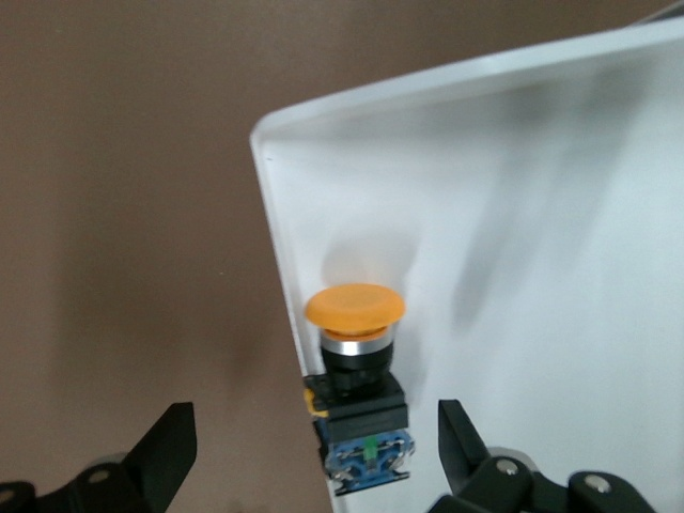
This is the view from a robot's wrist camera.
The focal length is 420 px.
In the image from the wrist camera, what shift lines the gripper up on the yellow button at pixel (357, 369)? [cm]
right 1.6 cm, up 1.8 cm
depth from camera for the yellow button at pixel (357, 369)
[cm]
15.8 cm
